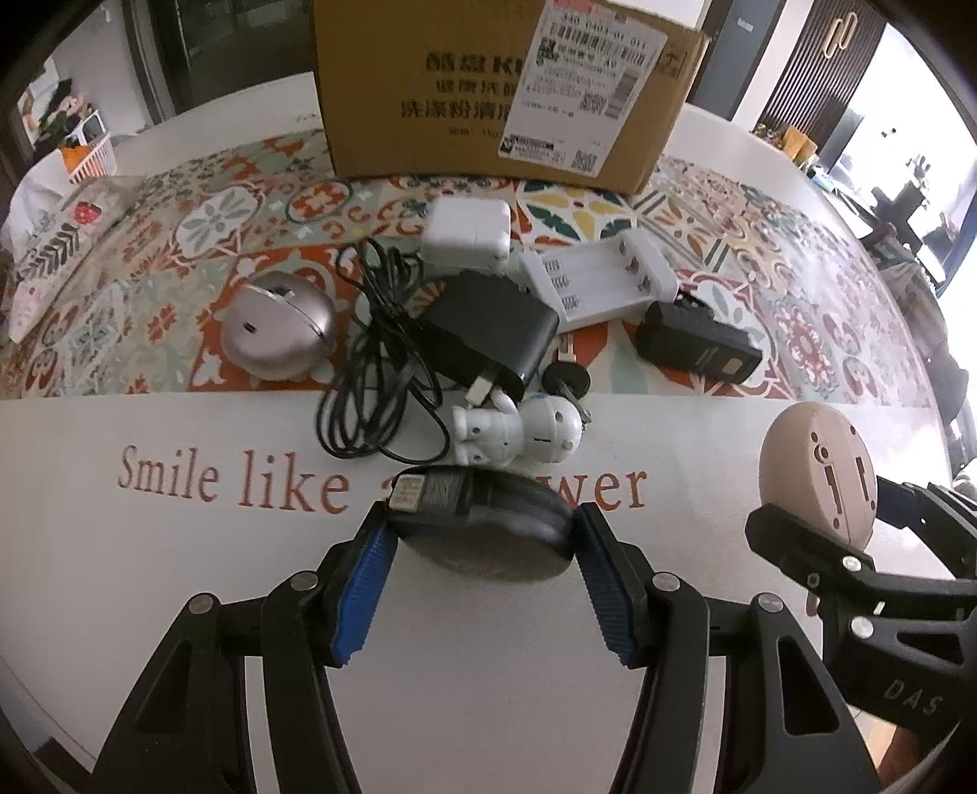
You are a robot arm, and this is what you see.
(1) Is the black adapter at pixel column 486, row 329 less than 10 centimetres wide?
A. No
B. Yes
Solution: B.
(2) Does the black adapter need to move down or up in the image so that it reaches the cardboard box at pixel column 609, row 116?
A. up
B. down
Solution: A.
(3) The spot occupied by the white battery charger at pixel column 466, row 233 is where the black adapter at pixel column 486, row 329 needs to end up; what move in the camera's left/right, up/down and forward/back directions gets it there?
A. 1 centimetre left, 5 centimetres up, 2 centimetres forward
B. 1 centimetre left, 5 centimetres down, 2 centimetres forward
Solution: A.
